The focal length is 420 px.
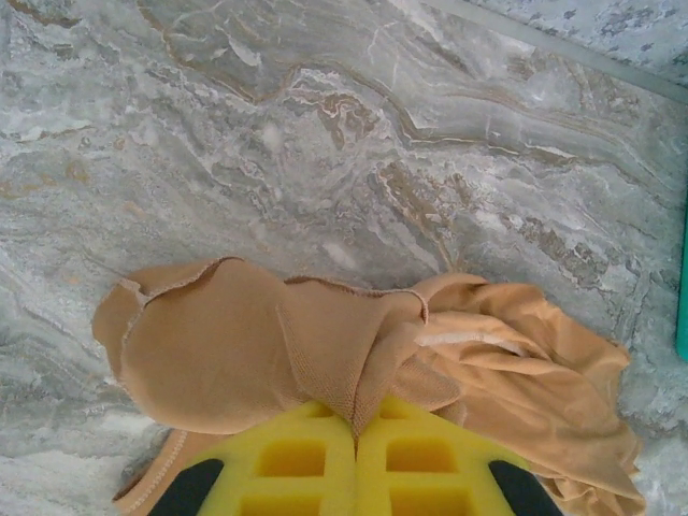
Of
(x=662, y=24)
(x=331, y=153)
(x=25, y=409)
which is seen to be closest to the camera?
(x=25, y=409)

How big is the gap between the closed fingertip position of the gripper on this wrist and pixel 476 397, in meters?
0.305

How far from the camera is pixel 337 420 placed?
77 mm

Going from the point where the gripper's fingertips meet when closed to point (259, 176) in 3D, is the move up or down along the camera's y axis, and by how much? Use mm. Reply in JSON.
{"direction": "up", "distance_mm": 100}

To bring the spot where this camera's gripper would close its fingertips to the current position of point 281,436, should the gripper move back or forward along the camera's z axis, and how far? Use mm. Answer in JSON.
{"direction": "back", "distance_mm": 22}

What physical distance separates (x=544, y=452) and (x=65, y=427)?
36.4 cm

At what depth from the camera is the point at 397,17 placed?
1.272ft

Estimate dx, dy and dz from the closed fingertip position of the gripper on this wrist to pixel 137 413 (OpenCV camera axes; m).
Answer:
(-0.150, 0.073, 0.199)

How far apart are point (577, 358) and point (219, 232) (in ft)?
1.126

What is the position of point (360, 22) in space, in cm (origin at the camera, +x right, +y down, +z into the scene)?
(1.0, -21.2, 37.5)

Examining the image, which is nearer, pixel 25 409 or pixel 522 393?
pixel 25 409

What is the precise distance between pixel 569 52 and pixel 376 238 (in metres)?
0.317

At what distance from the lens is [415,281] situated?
1.226ft

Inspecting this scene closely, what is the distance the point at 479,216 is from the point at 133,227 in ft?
0.975

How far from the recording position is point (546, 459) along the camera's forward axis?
0.348m

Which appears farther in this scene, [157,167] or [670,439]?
[670,439]

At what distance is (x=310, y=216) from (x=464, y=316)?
152 mm

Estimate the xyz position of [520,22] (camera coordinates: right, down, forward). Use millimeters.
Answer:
(180, -249, 439)

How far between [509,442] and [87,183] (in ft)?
1.257

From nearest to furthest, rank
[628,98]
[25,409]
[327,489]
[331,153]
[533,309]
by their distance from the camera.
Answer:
[327,489] < [25,409] < [331,153] < [533,309] < [628,98]

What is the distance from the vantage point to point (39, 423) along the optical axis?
10.75 inches

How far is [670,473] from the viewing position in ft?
1.516

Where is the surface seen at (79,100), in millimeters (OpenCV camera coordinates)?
(-191, -112, 294)

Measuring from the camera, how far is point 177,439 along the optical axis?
0.292 meters

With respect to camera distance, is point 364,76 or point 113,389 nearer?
point 113,389

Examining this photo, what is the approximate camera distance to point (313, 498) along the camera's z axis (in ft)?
0.187

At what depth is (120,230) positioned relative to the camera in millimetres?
297
